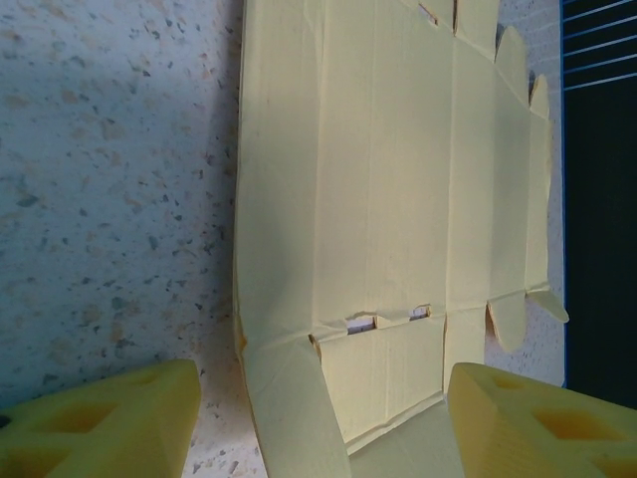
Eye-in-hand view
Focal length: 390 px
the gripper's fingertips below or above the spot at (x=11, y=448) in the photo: above
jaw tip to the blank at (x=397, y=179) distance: 104 mm
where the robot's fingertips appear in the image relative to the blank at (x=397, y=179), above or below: below
